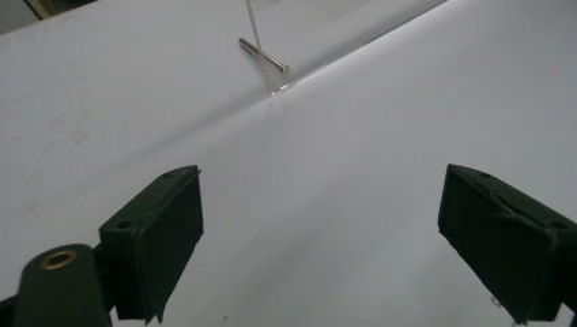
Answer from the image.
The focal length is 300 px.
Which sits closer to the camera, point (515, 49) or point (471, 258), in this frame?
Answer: point (471, 258)
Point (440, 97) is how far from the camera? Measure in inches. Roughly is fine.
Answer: approximately 8 inches
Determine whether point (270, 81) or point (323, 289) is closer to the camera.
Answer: point (323, 289)
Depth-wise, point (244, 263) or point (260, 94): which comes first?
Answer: point (244, 263)
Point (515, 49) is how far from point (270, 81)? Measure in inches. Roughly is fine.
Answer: approximately 8 inches
